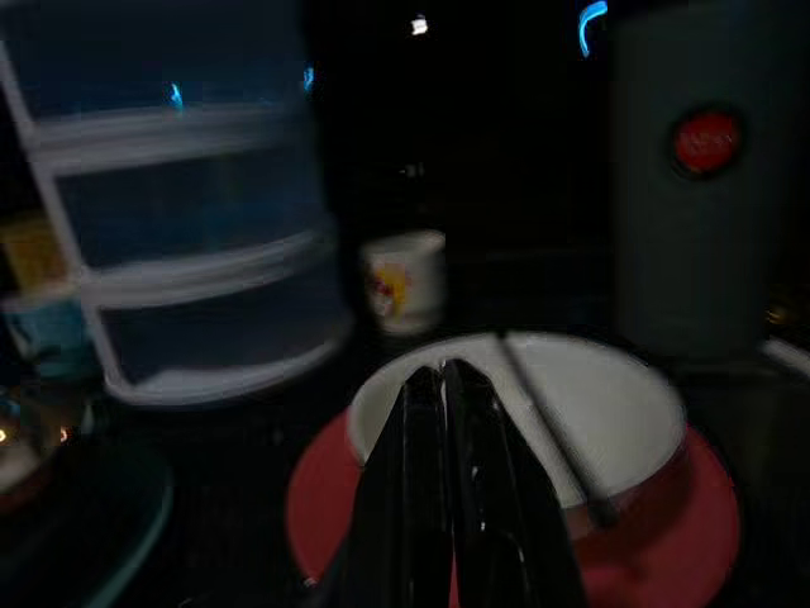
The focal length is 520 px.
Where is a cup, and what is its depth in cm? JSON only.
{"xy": [406, 285], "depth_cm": 48.1}
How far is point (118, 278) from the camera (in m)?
0.387
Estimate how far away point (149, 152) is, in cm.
36.3
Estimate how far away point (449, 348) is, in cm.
31.9
